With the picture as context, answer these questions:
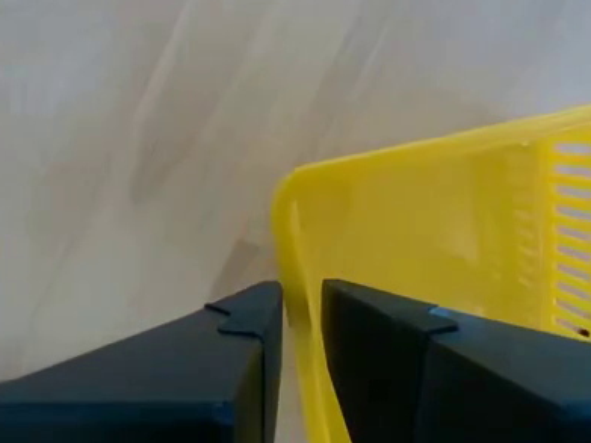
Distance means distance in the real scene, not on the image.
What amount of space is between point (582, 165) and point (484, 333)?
16.1cm

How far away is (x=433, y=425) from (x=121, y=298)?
0.473ft

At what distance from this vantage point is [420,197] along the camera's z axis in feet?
0.650

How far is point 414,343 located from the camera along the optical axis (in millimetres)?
65

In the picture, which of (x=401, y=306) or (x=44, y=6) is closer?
(x=401, y=306)

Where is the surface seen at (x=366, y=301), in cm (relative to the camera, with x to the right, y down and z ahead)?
(1.1, 1.3, 7.9)

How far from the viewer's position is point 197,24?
0.153 meters

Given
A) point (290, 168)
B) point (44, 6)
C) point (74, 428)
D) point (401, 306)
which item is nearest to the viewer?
point (74, 428)

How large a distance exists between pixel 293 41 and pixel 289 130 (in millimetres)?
30

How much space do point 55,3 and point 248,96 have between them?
6.5 cm

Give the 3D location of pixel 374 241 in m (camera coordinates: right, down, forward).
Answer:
(0.031, 0.008, 0.197)

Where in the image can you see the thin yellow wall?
(295, 307)

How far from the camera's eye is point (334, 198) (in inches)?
7.41

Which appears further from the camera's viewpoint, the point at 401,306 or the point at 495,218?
the point at 495,218

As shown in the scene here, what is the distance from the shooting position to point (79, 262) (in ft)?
0.538

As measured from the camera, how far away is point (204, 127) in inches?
6.49

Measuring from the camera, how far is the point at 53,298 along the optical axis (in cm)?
16.5

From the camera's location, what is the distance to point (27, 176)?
0.489 ft
